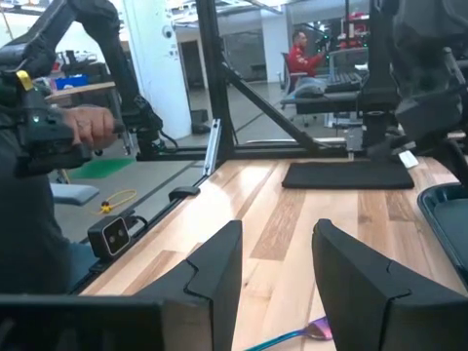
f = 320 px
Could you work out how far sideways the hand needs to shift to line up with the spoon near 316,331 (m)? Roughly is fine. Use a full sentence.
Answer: Compared with the fingertips, the spoon near 316,331 sits off to the side by 0.05 m to the right.
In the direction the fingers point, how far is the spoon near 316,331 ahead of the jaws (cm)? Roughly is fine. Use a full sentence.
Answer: The approach-axis offset between the TCP and the spoon near 316,331 is 13 cm.
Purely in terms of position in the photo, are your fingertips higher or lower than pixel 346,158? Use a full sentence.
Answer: In the photo, the fingertips appear lower than pixel 346,158.
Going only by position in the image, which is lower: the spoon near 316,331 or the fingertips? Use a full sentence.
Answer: In the image, the spoon near 316,331 appears lower than the fingertips.
